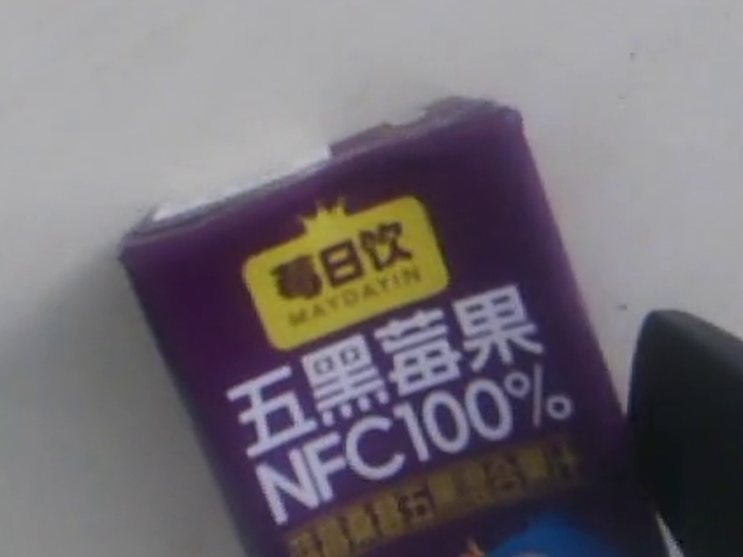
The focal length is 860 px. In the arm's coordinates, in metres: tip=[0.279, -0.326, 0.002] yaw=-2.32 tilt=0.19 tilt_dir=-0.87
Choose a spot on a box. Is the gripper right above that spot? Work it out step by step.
Box: at (404, 419)
Where the gripper would land: (298, 449)
Error right in the image ~ 0.012 m
Error up in the image ~ 0.011 m
Image right, in the arm's axes = (cos(yaw), sin(yaw)) = (cos(-2.32), sin(-2.32)) = (-0.681, -0.732)
Image up, in the arm's axes = (-sin(yaw), cos(yaw)) = (0.732, -0.681)
Move = error right * image right + error up * image up = 0.012 * (-0.681, -0.732) + 0.011 * (0.732, -0.681) = (0.000, -0.016) m
New position = tip + move = (0.279, -0.326) + (0.000, -0.016) = (0.279, -0.342) m
Distance to move = sqrt(0.000**2 + (-0.016)**2) = 0.016 m
Lined up (within 0.02 m)? 0.016 < 0.02, so yes
